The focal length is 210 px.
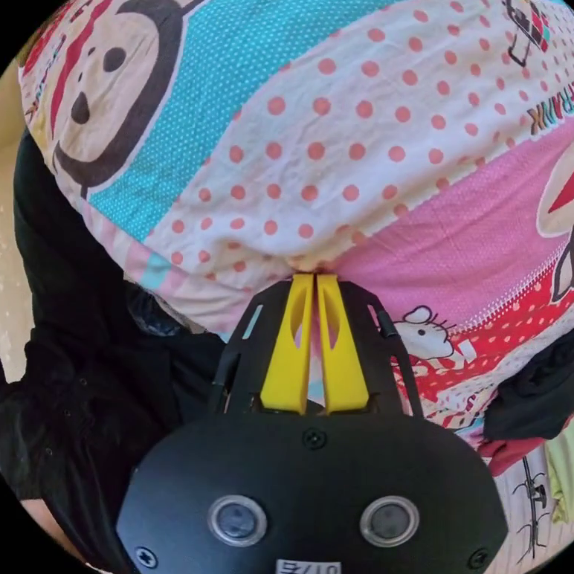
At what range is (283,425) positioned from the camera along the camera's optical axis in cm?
4.9

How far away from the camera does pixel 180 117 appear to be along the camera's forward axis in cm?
8.4

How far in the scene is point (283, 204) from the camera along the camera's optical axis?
12.0 centimetres

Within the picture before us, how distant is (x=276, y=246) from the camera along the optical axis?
0.434ft

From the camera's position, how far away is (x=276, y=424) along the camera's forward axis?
1.94 inches

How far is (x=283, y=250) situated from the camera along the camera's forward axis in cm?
13.3

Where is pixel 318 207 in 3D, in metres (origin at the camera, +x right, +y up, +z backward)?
(0.018, 0.047, -0.116)

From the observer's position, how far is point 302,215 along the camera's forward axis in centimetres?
12.1

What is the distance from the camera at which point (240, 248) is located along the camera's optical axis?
0.145m

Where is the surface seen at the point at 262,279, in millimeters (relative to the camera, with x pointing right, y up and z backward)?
(-19, 6, -164)

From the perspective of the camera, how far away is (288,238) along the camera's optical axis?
129 millimetres

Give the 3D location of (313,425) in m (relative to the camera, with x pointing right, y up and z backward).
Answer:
(0.006, -0.037, -0.048)
